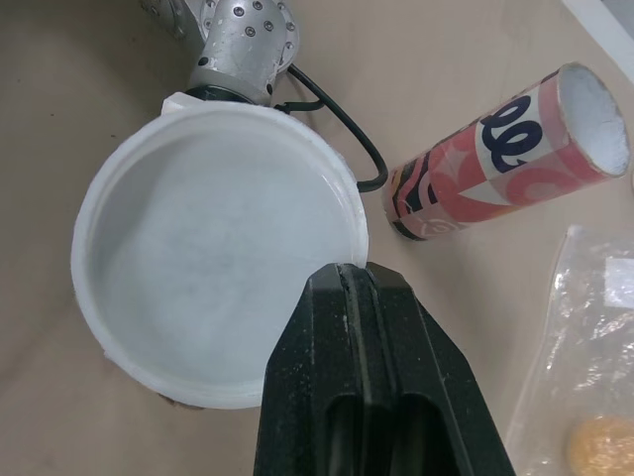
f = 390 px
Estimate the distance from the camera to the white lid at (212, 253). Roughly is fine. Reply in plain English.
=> About 0.11 metres.
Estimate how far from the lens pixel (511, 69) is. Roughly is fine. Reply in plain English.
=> Depth: 0.45 metres.
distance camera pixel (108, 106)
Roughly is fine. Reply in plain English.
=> That's 0.23 metres.
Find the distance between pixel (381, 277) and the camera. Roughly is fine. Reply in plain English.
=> I'd estimate 0.08 metres.
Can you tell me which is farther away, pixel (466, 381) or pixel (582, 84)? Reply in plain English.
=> Pixel (582, 84) is more distant.
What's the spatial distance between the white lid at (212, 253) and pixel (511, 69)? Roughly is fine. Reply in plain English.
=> Around 0.47 metres.
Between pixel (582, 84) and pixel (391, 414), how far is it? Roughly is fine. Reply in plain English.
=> I'd say 0.23 metres.
